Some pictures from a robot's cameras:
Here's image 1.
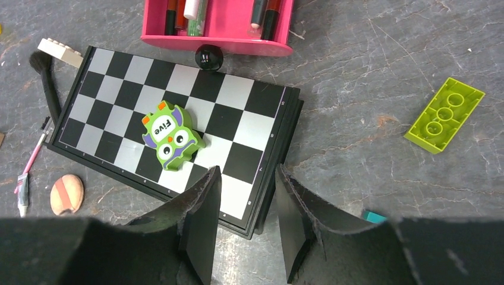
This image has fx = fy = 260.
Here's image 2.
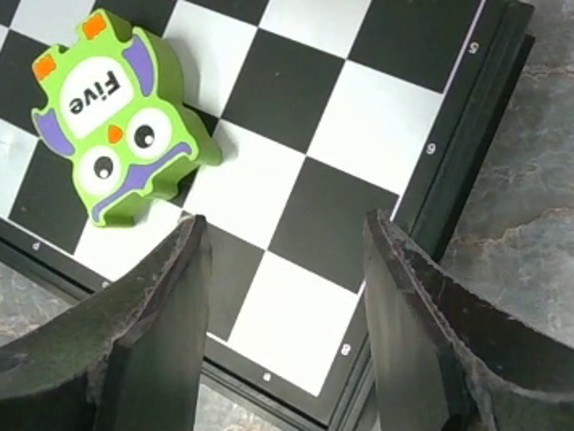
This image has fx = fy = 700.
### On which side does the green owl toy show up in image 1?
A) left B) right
A

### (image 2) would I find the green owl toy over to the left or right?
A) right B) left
B

